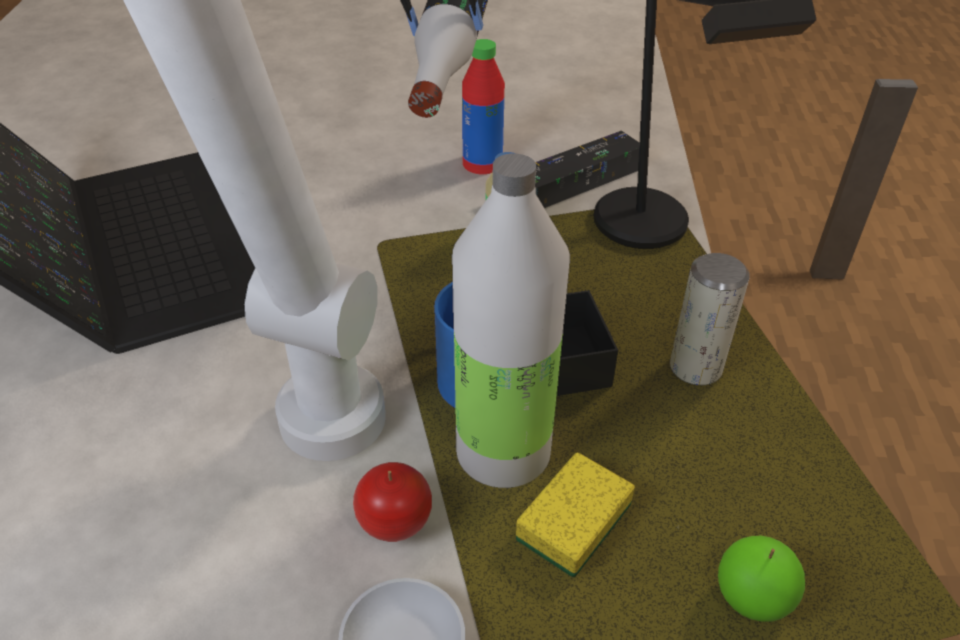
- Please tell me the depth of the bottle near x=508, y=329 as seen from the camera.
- 63.6 centimetres.
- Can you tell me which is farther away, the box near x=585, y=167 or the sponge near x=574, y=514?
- The box.
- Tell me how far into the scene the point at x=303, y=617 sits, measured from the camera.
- 67.8 centimetres.
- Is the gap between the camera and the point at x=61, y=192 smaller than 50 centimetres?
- No.
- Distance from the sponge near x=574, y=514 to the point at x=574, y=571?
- 4.6 centimetres.
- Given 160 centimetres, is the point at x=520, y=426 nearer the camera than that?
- Yes.
